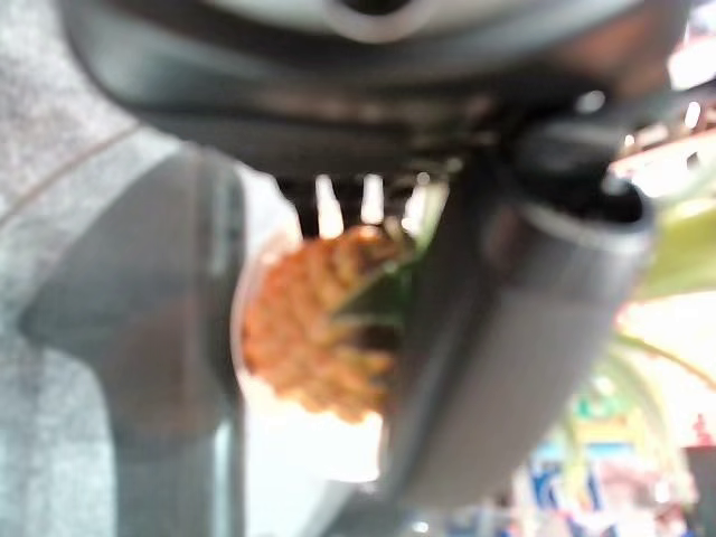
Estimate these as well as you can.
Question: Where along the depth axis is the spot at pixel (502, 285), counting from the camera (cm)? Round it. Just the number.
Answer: 6

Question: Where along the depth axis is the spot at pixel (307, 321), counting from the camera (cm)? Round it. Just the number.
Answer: 10

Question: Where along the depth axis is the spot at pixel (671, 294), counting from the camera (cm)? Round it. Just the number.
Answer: 10

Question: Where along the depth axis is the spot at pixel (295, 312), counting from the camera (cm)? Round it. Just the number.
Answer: 11

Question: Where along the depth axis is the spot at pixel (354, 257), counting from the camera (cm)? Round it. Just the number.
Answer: 10

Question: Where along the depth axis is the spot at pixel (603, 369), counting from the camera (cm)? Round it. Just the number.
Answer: 12

